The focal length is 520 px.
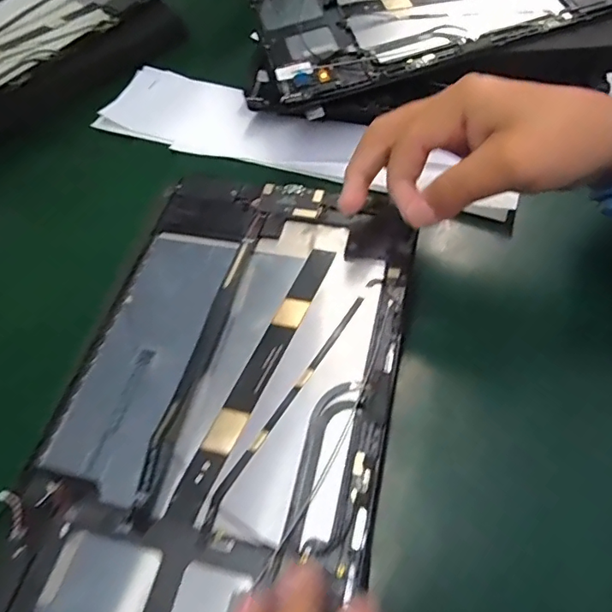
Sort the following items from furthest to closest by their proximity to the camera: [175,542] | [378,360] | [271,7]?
[271,7], [378,360], [175,542]

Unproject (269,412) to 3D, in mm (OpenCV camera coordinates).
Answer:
(-15, 46, 243)

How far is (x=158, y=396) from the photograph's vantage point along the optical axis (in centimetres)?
25.4

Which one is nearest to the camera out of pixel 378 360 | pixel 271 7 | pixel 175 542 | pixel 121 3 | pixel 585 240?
pixel 175 542

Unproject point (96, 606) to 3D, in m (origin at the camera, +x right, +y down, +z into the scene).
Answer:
(-0.077, 0.111, 0.216)

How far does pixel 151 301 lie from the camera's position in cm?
28.0

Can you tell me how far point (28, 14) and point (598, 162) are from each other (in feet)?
1.671

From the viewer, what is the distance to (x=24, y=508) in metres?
0.235

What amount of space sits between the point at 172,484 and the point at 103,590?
42 millimetres

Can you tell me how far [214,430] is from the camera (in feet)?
0.796

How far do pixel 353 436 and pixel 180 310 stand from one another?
0.110m

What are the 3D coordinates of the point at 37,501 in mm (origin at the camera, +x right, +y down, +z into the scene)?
(-110, 78, 233)

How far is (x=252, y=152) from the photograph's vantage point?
35.6 centimetres

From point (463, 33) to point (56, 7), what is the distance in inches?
15.03

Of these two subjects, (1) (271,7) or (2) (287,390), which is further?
(1) (271,7)

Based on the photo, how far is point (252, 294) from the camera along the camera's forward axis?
274 mm

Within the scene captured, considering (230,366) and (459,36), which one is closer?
(230,366)

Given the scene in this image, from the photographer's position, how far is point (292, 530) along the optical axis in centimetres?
21.8

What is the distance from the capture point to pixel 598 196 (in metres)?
0.233

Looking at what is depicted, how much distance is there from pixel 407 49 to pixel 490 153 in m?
0.153

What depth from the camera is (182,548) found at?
0.722 feet

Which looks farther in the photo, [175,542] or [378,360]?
[378,360]

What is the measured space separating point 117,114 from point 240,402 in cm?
26.3
